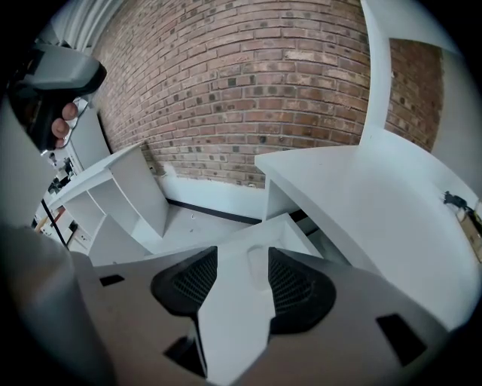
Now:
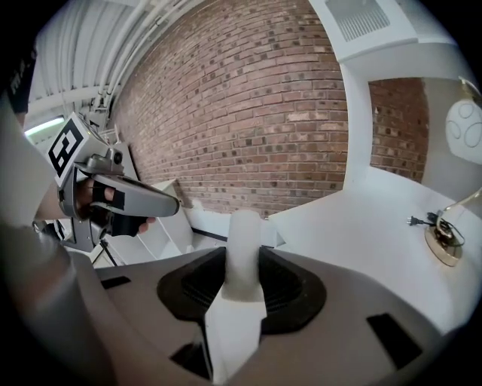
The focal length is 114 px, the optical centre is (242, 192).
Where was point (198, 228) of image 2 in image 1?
[173, 198]
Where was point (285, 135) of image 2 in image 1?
[281, 74]
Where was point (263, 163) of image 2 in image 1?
[249, 111]
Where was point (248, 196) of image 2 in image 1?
[229, 156]
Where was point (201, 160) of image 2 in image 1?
[171, 111]
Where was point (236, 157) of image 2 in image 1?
[215, 103]
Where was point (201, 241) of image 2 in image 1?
[177, 214]
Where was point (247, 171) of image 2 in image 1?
[228, 121]
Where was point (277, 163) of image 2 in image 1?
[268, 111]
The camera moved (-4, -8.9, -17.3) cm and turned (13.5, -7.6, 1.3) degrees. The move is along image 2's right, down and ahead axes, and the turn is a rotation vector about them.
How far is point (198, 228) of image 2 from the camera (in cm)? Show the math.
Same point in image 1: (173, 198)
Lens distortion: too large to triangulate
Depth by eye ≈ 140.3 cm
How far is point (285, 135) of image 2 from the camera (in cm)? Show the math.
Same point in image 1: (281, 74)
Lens distortion: too large to triangulate
Depth by eye ≈ 61.4 cm
